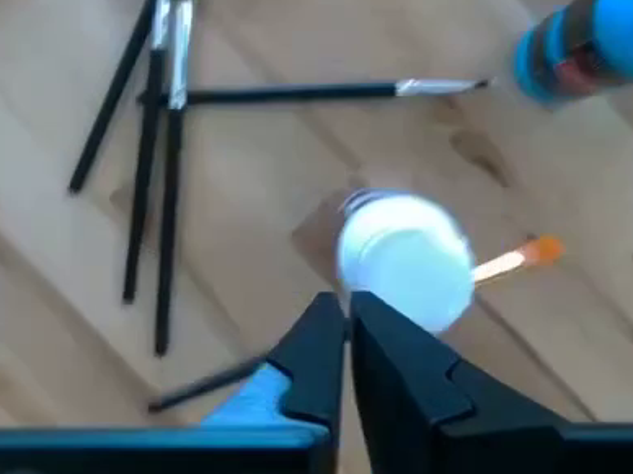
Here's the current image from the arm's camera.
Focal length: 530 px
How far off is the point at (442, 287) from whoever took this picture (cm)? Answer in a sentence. Relative to the camera, the point at (442, 287) sits at a depth of 12.4 cm.
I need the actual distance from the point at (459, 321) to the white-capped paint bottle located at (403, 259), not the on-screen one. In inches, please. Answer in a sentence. The actual distance between the point at (459, 321) and the white-capped paint bottle located at (403, 259) is close to 4.4 in.
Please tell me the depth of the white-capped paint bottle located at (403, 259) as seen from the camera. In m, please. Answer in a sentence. Measured from the camera, the white-capped paint bottle located at (403, 259) is 0.123 m away.
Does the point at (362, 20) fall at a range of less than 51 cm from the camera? Yes
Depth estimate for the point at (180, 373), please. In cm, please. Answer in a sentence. The estimated depth of the point at (180, 373) from the camera is 22.8 cm.
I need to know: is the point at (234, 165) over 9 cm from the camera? Yes
